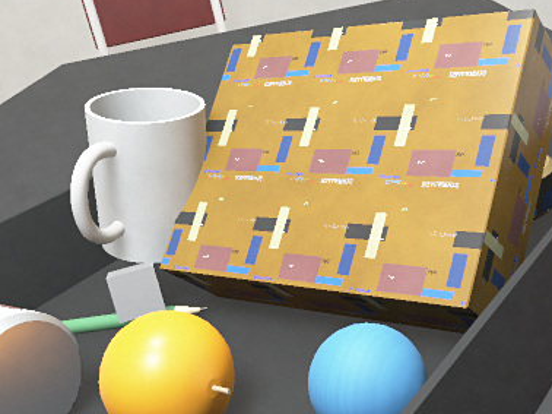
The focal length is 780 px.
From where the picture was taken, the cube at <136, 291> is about 51 centimetres away.
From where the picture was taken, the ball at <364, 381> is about 34 centimetres away.
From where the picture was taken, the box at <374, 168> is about 45 centimetres away.
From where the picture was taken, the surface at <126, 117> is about 56 centimetres away.
